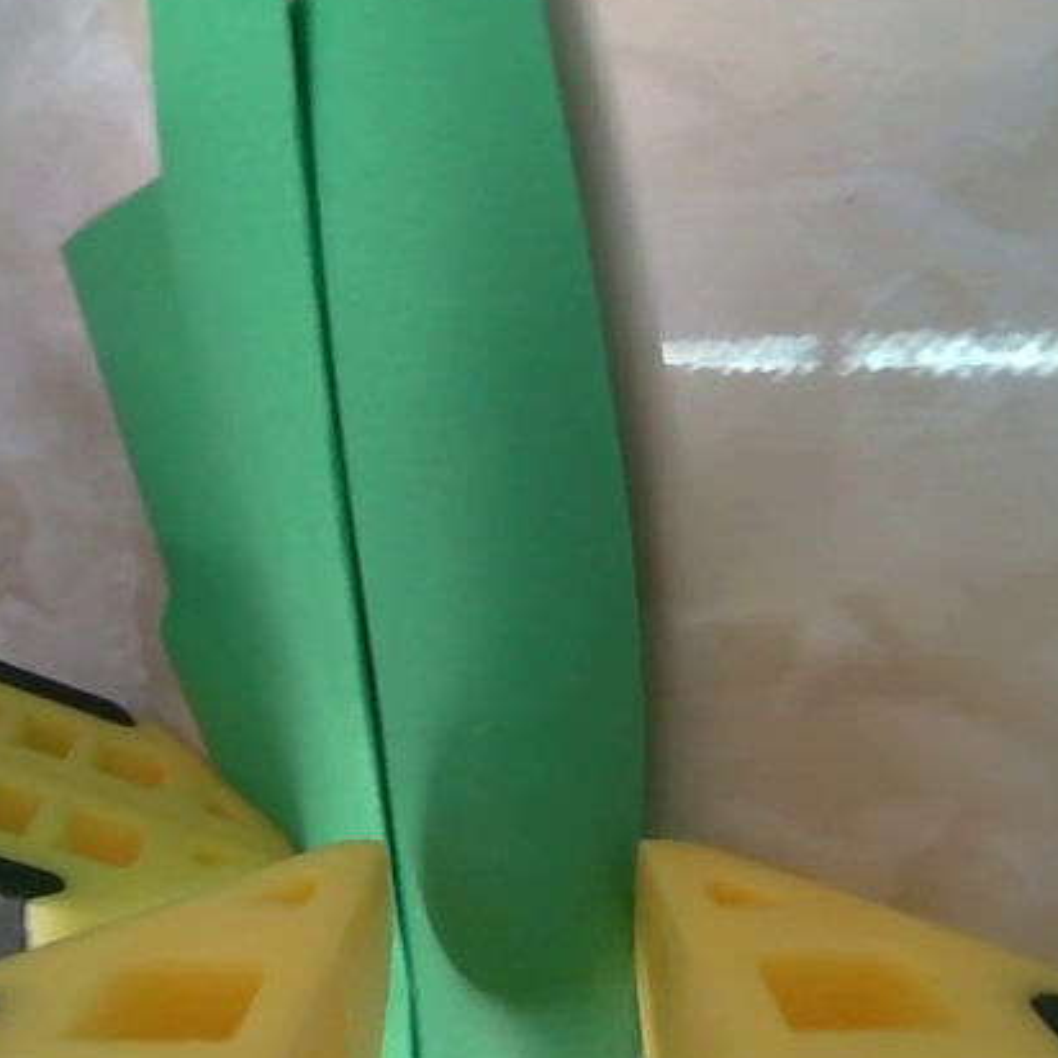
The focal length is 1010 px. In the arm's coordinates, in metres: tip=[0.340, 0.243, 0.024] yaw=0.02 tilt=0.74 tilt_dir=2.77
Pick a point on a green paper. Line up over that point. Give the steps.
Green paper: pixel (484, 455)
Going straight down, the gripper lands at: (563, 855)
Offset right in the image ≈ -0.008 m
Offset up in the image ≈ 0.039 m
Image right, in the arm's axes = (cos(yaw), sin(yaw)) = (cos(0.02), sin(0.02)) = (1.000, 0.020)
Image up, in the arm's axes = (-sin(yaw), cos(yaw)) = (-0.020, 1.000)
Move = offset right × image right + offset up × image up = -0.008 × (1.000, 0.020) + 0.039 × (-0.020, 1.000) = (-0.009, 0.039) m
New position = tip + move = (0.340, 0.243) + (-0.009, 0.039) = (0.331, 0.282) m
Length of the move = √((-0.009)² + 0.039²) = 0.040 m
Lined up before moving (within 0.02 m)? 0.040 ≥ 0.02, so no
